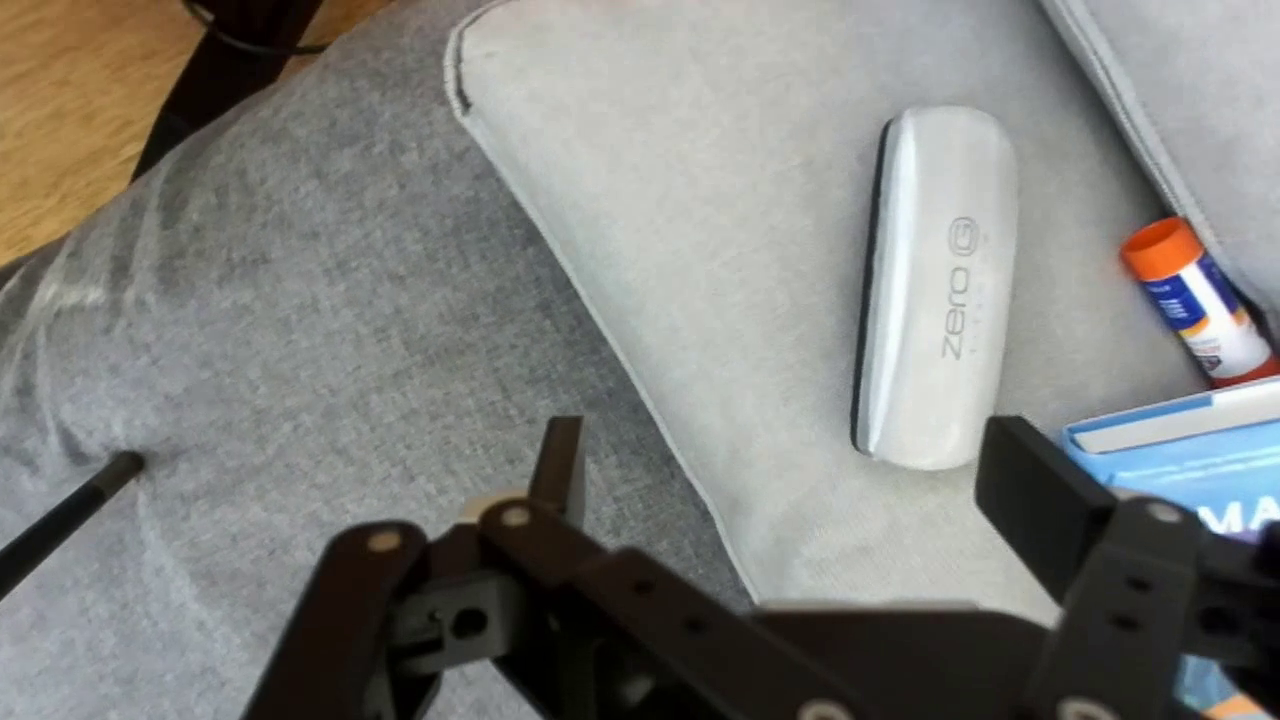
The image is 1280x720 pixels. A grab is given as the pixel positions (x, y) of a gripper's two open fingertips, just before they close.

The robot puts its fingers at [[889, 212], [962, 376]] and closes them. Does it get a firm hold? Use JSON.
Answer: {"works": false, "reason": "too_narrow"}

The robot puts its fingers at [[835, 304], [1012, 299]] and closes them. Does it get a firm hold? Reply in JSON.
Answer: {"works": true}

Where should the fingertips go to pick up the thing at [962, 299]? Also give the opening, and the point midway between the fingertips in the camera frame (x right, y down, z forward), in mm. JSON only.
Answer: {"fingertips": [[837, 289], [1018, 278]], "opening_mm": 88, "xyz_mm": [132, -37, 341]}

